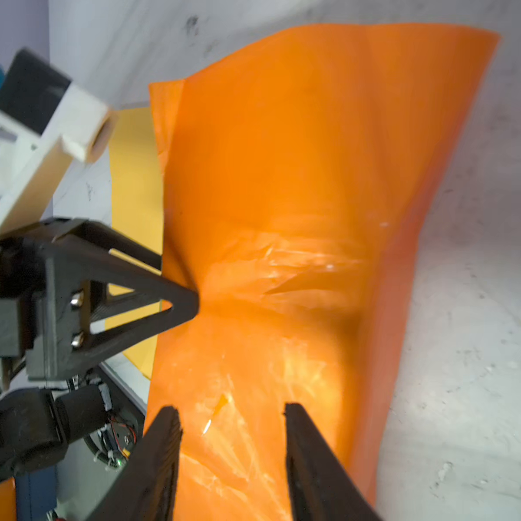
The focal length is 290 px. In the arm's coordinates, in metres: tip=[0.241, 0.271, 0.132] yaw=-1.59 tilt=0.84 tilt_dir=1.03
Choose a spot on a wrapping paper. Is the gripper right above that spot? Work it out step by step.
Wrapping paper: pixel (307, 136)
Where the gripper would land: (306, 370)
Error right in the picture ~ 0.000 m
Error up in the picture ~ 0.093 m
Picture right, in the arm's axes = (cos(yaw), sin(yaw)) = (cos(-1.59), sin(-1.59)) = (-0.019, -1.000)
Picture up, in the arm's axes = (-sin(yaw), cos(yaw)) = (1.000, -0.019)
Move = error right * picture right + error up * picture up = 0.000 * (-0.019, -1.000) + 0.093 * (1.000, -0.019) = (0.093, -0.002) m
Target = tip + move = (0.241, 0.271) + (0.093, -0.002) = (0.334, 0.269) m
Distance to move = sqrt(0.093**2 + (-0.002)**2) = 0.093 m
Lined up (within 0.02 m)? 0.093 >= 0.02, so no
